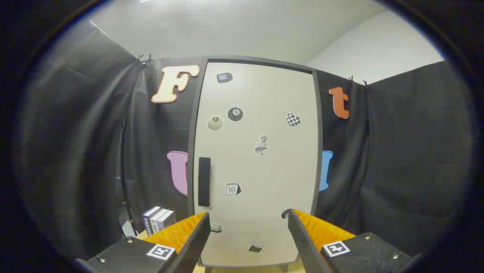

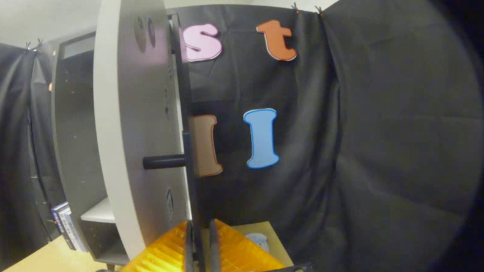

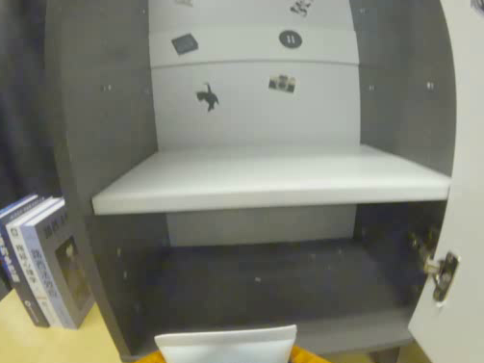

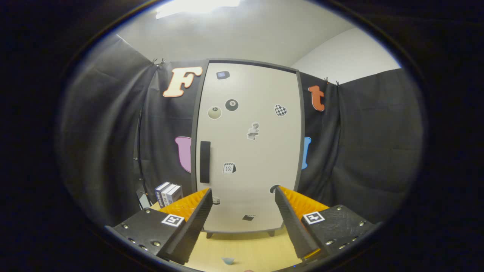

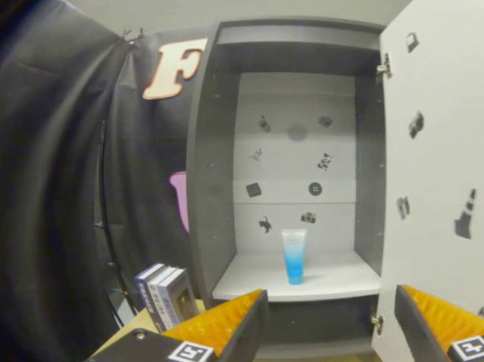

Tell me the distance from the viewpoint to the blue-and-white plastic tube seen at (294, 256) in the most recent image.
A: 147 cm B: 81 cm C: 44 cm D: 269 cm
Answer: C
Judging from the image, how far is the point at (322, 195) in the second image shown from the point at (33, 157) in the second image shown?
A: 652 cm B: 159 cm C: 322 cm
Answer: B
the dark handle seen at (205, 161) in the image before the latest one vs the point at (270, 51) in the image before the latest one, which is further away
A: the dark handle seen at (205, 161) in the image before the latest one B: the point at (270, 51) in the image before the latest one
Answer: B
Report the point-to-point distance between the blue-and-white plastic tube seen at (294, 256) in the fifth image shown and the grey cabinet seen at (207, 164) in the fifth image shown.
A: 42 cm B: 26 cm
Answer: B
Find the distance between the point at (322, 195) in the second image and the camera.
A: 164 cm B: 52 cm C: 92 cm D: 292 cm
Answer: C
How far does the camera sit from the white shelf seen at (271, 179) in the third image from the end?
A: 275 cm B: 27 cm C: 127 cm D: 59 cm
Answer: B
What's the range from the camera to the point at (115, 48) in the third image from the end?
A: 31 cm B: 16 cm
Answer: A
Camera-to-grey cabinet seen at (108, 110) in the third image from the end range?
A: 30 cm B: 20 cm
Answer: A
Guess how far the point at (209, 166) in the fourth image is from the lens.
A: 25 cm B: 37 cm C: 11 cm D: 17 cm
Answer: B
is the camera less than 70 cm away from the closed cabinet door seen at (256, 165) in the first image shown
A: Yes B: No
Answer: A
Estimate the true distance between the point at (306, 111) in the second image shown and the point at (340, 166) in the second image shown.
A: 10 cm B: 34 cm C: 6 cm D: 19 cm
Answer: B
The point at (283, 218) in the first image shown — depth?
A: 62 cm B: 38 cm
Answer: B
